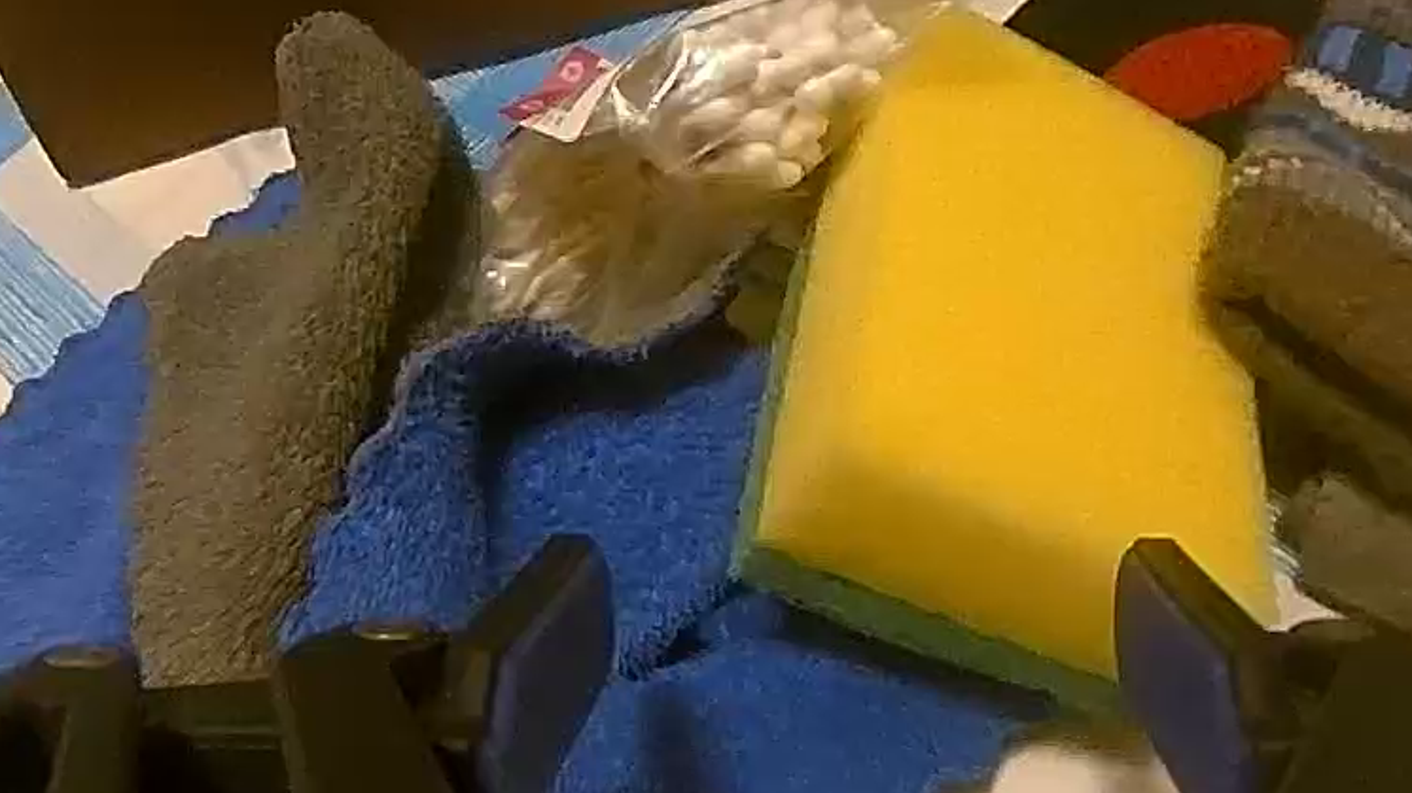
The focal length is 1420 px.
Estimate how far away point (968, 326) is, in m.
0.193
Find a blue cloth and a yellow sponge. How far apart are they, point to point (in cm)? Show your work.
Blue cloth: at (754, 750), depth: about 19.6 cm
Yellow sponge: at (1006, 390), depth: about 18.8 cm
Gap in the image plane: about 6.5 cm
Depth gap = 19.6 - 18.8 = 0.8 cm
Total distance = sqrt(gap in the image plane^2 + depth gap^2) = sqrt(6.5^2 + 0.8^2) = 6.5 cm
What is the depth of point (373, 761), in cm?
8.0
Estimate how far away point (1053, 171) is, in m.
0.226
